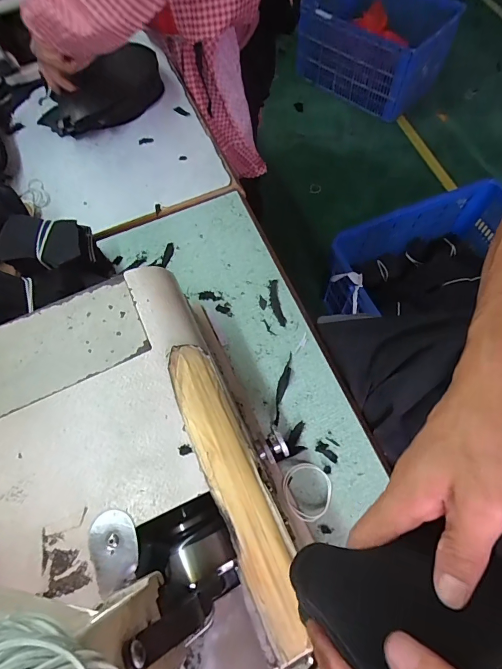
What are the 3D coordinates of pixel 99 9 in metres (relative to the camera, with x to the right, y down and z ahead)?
(-0.190, -0.406, 0.462)

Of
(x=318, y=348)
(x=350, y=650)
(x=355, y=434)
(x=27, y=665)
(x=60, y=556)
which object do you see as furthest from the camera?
(x=318, y=348)

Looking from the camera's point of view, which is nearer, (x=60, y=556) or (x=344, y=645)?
(x=344, y=645)

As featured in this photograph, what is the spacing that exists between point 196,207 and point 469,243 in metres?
1.10

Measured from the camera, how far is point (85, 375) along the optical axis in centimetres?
32.9

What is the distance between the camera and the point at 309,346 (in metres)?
0.48

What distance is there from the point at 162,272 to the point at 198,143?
1.117 feet

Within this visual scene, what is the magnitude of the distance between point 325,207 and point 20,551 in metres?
1.48

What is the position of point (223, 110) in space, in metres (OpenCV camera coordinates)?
(-0.054, -0.436, 0.721)

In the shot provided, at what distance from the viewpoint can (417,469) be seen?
21.3 centimetres

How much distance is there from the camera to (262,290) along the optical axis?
516 millimetres

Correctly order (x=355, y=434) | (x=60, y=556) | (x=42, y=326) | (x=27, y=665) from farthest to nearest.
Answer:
(x=355, y=434)
(x=42, y=326)
(x=60, y=556)
(x=27, y=665)

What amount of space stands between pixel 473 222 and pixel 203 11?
3.433 ft

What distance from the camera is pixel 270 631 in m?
0.25

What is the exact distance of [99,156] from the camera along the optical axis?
61.4 centimetres

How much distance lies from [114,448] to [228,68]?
2.234ft

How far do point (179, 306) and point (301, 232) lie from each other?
1.22m

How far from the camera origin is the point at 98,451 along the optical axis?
0.992 ft

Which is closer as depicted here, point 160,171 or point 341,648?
point 341,648

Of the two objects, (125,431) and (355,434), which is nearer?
(125,431)

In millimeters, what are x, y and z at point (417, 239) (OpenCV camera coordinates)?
(576, -328, 1280)

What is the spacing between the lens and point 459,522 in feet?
0.64

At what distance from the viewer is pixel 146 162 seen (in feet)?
1.98
